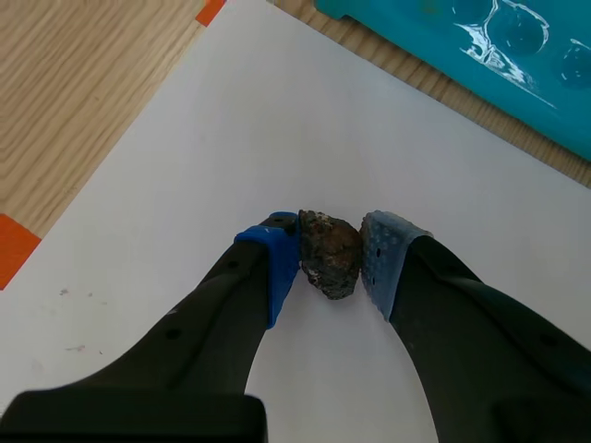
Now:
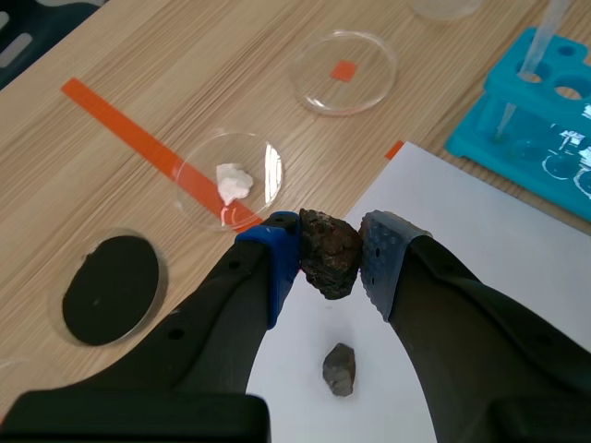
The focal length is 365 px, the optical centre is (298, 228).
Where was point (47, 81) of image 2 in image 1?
out of view
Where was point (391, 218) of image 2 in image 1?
on the gripper
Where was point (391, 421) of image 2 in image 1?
out of view
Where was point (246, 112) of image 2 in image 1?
out of view
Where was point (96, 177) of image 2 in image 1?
out of view
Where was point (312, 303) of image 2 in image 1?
[45, 340]
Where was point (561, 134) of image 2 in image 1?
out of view
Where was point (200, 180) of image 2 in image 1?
out of view
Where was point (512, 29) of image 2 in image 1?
out of view
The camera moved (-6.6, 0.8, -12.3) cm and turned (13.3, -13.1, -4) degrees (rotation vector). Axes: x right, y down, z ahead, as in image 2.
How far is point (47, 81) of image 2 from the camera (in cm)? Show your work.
Match in image 1: out of view, so can't triangulate
Depth by eye ≈ 37.6 cm
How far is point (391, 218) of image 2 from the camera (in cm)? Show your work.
Match in image 1: it moves with the camera, so can't triangulate
Depth by eye ≈ 12.8 cm
